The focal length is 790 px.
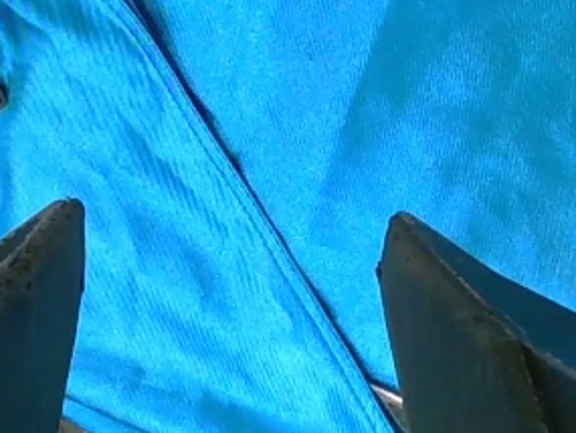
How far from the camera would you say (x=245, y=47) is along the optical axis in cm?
27.8

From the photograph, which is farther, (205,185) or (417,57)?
(205,185)

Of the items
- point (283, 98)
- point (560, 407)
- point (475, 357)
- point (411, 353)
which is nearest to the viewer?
point (560, 407)

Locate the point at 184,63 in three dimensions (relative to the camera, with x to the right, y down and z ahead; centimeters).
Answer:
(-3.8, -5.6, 28.6)

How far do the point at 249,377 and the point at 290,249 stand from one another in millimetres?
52

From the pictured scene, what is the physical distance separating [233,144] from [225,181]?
0.01 metres

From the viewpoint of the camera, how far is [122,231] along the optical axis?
1.000ft

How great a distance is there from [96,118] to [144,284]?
0.07m

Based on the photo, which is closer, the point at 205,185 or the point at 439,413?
the point at 439,413

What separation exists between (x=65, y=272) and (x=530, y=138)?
0.17 metres

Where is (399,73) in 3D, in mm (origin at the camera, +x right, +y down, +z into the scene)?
(37, -48, 264)

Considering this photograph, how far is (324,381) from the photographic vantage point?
0.29 metres

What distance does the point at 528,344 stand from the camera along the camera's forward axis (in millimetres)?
88

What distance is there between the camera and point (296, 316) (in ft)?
0.96

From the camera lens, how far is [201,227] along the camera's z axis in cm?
29.7

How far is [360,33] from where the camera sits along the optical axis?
26.5 cm

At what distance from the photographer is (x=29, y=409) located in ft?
0.38

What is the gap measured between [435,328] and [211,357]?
204 mm

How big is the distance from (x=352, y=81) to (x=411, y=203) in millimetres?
46

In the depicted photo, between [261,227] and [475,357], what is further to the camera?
[261,227]

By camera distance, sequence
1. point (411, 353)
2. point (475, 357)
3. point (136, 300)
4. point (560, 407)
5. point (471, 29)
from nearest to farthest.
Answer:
point (560, 407), point (475, 357), point (411, 353), point (471, 29), point (136, 300)

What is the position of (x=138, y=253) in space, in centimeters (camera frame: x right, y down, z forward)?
(-5.8, 1.4, 30.5)

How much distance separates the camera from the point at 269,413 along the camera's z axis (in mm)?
303
